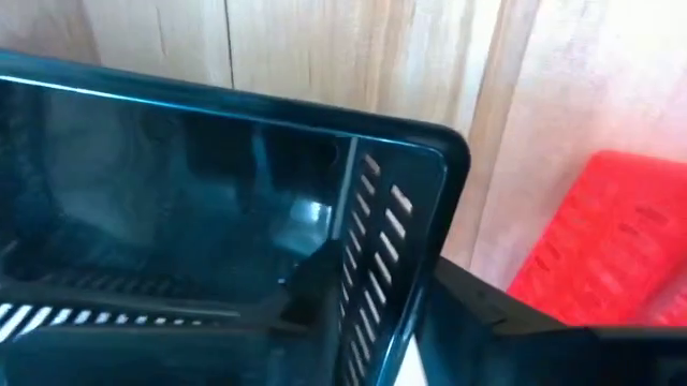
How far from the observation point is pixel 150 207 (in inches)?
4.60

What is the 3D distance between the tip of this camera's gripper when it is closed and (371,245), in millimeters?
18

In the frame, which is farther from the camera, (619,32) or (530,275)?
(530,275)

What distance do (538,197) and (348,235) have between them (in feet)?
0.259

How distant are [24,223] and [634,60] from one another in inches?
8.41

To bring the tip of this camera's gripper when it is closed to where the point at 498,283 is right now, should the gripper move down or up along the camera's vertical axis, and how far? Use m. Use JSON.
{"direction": "down", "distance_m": 0.019}

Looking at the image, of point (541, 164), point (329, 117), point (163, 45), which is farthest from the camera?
point (541, 164)

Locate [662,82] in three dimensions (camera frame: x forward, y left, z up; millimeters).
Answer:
(118, -109, 39)

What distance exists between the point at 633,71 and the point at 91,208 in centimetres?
18.9

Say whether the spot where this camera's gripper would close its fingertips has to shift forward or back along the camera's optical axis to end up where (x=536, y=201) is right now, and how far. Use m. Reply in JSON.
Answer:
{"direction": "forward", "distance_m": 0.026}

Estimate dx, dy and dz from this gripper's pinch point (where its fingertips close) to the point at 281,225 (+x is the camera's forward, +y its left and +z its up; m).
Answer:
(0.011, 0.032, 0.009)

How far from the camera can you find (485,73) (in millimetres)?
113

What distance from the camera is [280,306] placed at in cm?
6.4

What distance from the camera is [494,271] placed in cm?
14.9

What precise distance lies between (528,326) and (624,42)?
10.8 centimetres

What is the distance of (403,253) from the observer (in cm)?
7.7

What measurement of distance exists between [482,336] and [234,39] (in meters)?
0.102

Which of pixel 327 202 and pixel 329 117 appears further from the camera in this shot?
pixel 327 202

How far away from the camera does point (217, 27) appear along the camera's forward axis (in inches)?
4.04

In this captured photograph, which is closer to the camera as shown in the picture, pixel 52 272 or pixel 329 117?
pixel 329 117

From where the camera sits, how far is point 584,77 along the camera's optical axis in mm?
116

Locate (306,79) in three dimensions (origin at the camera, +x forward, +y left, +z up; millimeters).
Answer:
(111, 13, 37)

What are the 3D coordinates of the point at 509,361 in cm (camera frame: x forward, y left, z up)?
(5.1, -2.4, -2.4)

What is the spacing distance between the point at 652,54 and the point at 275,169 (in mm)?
130

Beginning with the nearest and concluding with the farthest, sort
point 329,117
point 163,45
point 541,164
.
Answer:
point 329,117
point 163,45
point 541,164

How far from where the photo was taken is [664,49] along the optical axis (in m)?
0.114

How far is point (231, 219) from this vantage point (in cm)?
11.9
